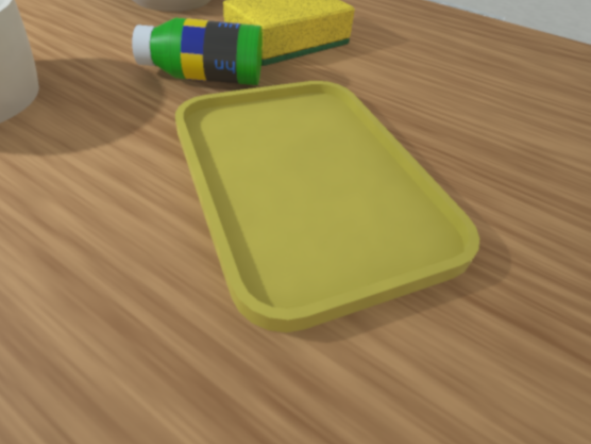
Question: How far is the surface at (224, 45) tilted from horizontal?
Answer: 51 degrees.

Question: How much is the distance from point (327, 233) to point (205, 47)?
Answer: 7in.

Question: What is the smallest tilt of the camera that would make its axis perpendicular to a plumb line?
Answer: 47 degrees.

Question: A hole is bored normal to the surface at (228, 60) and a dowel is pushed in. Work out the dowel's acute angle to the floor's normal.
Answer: 77 degrees.

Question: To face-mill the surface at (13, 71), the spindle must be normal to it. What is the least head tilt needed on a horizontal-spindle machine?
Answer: 4 degrees.

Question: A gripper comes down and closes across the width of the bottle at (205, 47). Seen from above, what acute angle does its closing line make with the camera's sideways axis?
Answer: 88 degrees.

